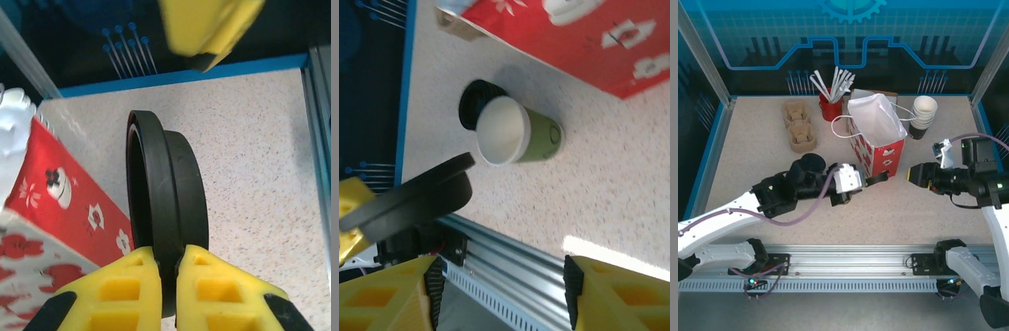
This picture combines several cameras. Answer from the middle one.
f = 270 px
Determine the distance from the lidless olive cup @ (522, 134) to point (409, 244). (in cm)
34.7 cm

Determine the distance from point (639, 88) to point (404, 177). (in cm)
65.8 cm

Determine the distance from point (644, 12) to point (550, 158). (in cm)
23.0 cm

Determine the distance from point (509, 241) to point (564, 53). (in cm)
34.1 cm

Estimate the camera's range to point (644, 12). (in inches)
7.6 in

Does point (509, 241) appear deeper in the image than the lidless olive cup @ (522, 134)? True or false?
True

